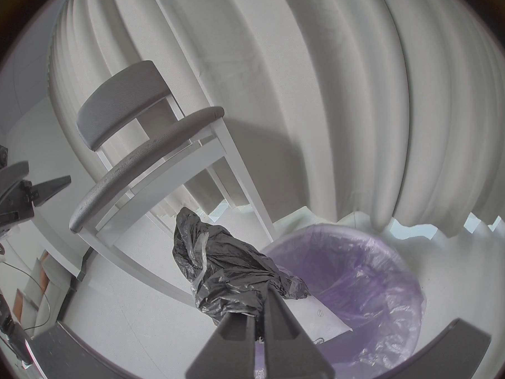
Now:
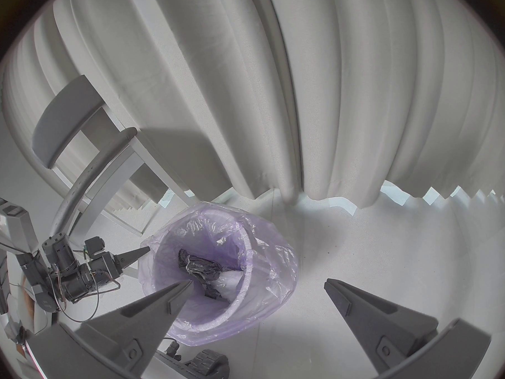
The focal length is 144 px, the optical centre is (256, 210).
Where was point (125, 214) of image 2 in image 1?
[167, 222]
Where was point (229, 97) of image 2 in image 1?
[341, 96]
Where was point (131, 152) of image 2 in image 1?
[212, 136]
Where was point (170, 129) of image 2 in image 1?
[255, 126]
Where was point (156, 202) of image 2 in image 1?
[207, 213]
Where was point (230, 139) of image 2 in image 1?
[335, 144]
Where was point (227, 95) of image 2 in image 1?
[339, 92]
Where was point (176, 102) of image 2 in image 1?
[266, 95]
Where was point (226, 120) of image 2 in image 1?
[335, 120]
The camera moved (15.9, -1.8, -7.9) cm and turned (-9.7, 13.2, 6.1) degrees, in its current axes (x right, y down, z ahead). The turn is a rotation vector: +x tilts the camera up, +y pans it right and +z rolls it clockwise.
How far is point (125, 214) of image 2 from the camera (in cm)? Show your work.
In image 1: (167, 222)
Lens distortion: too large to triangulate
Depth ≈ 90.8 cm
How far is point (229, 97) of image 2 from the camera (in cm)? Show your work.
In image 1: (341, 96)
Lens distortion: too large to triangulate
Depth ≈ 28.6 cm
